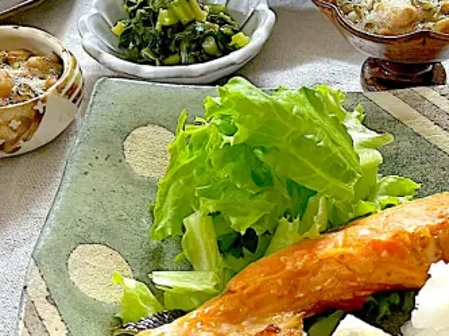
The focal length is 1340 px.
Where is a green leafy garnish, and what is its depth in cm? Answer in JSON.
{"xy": [262, 185], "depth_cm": 54.9}
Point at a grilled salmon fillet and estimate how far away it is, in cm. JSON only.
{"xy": [273, 309], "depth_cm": 51.3}
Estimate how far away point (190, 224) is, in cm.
54.4
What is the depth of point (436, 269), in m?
0.513
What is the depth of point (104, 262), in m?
0.538
